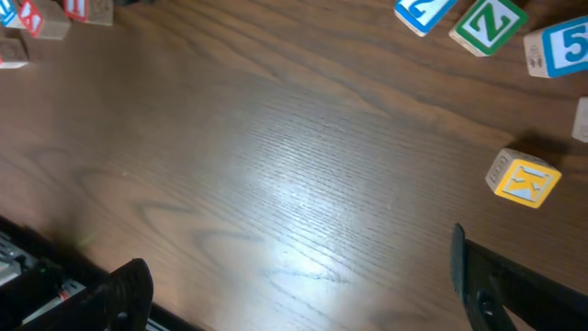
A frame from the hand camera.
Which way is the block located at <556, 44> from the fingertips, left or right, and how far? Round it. Maybe 0.16 metres right.
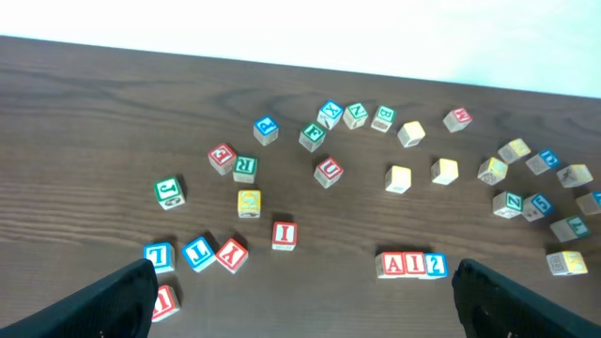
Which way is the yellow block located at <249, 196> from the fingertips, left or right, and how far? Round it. Maybe 0.07 metres left.
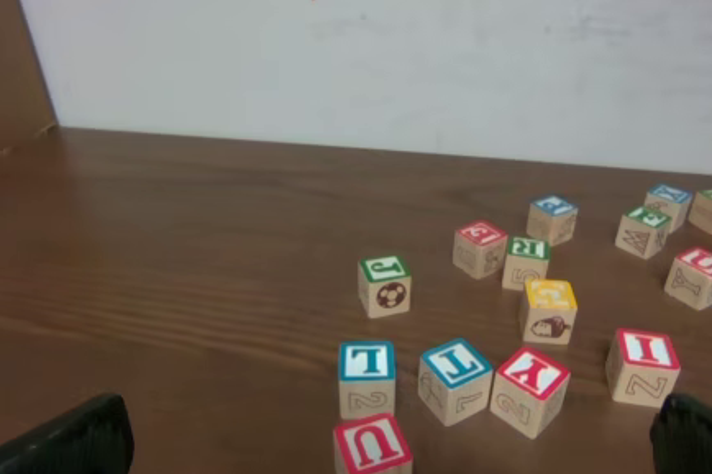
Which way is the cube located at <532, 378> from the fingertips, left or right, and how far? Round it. Maybe 0.08 metres right.
